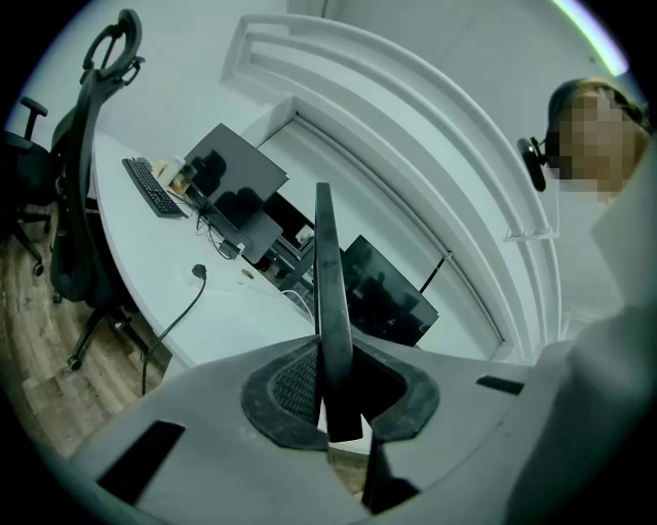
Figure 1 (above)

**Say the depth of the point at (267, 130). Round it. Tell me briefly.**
Somewhere near 0.92 meters.

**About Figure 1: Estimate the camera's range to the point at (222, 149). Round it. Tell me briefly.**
Close to 0.60 meters.

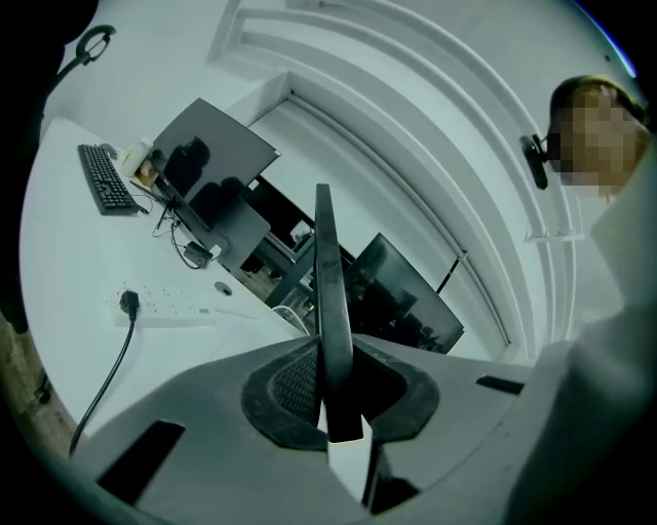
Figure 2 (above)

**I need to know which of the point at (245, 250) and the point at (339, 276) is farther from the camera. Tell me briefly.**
Farther: the point at (245, 250)

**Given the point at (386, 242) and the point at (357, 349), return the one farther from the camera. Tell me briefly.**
That's the point at (386, 242).

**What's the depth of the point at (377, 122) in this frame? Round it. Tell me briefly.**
0.65 meters.

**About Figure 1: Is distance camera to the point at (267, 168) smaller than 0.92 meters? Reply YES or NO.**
YES.

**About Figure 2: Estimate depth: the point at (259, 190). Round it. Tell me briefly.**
I'd estimate 0.86 meters.

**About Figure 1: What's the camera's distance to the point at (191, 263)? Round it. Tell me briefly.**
It's about 0.38 meters away.

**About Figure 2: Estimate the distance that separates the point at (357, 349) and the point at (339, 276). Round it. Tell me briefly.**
It's about 0.05 meters.

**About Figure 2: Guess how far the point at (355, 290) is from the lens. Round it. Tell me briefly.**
I'd estimate 0.45 meters.

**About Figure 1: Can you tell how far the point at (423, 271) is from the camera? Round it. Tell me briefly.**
Its depth is about 1.12 meters.

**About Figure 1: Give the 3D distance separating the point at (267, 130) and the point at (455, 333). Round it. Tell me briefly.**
My estimate is 2.39 meters.

